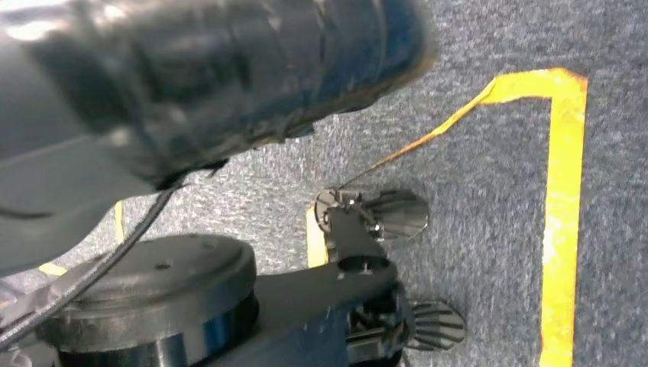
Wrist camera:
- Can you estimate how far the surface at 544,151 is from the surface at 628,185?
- 65 millimeters
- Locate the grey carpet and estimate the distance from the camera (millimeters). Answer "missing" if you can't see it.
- 489,137, 317 millimeters
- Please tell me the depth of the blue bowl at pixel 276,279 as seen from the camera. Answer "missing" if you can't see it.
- missing
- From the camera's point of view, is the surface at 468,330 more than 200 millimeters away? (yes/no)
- Yes
